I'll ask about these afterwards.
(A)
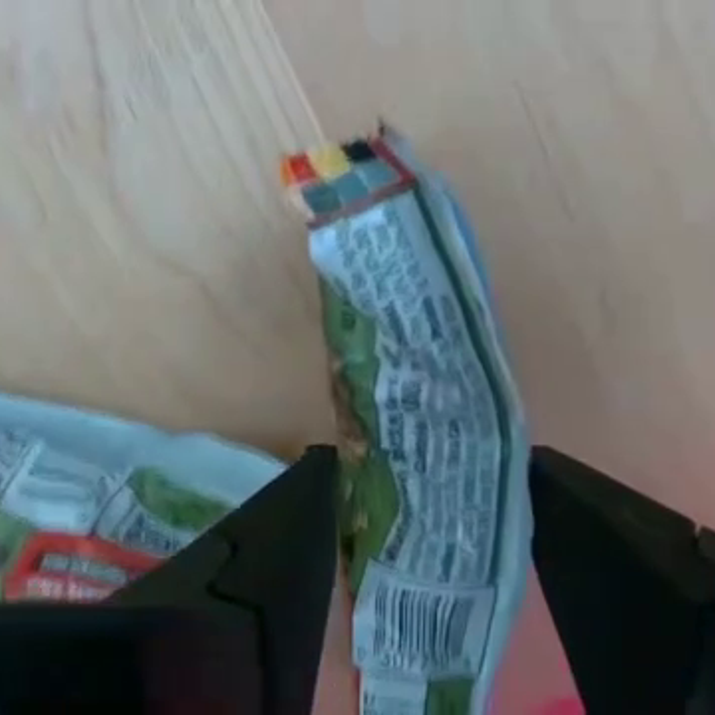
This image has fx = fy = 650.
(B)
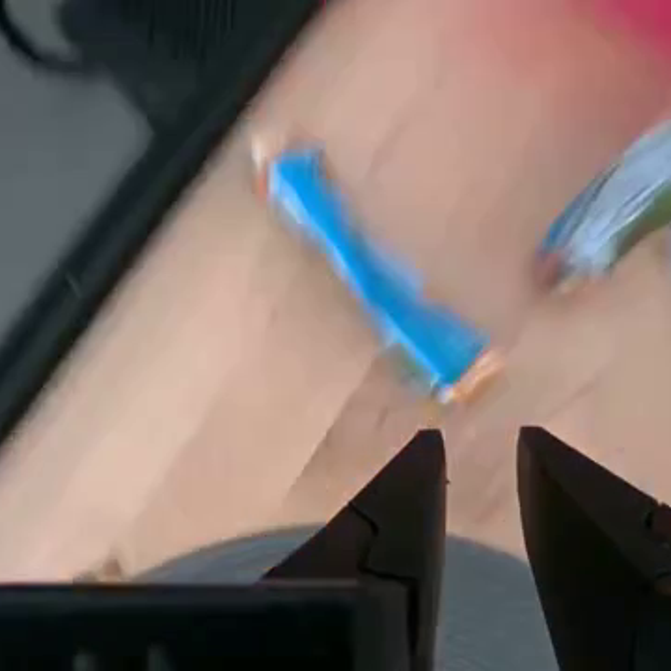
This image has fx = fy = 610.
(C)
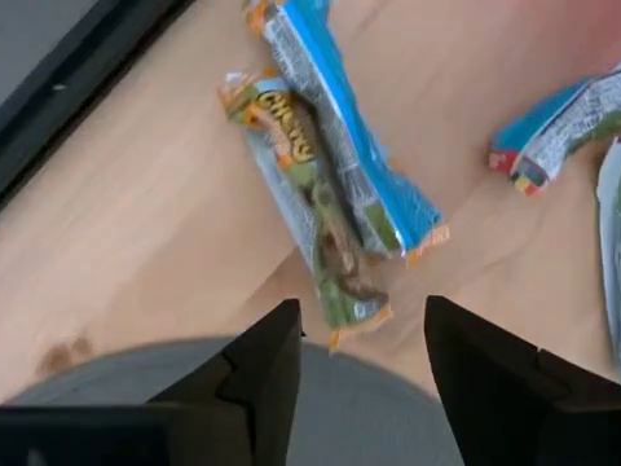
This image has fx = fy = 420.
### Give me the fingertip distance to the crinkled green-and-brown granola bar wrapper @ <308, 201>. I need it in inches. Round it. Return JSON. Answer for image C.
{"value_in": 4}

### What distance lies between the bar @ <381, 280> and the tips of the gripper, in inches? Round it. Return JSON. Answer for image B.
{"value_in": 7}

